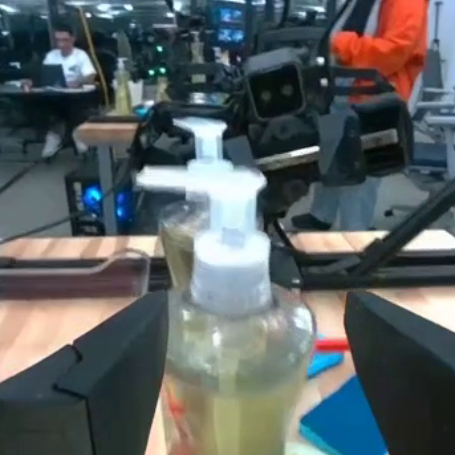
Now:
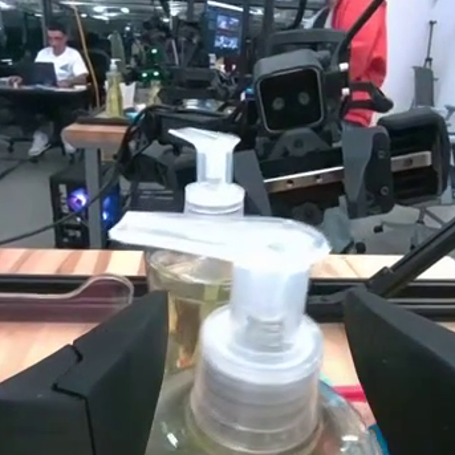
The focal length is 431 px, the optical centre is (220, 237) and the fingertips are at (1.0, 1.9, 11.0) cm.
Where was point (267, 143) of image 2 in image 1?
[258, 130]
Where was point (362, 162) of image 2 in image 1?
[335, 141]
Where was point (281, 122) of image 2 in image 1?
[269, 111]
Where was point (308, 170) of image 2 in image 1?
[291, 150]
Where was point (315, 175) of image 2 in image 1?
[299, 155]
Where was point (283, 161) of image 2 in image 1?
[271, 144]
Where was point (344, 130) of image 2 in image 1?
[325, 115]
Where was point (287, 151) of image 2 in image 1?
[274, 136]
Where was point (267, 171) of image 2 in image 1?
[257, 153]
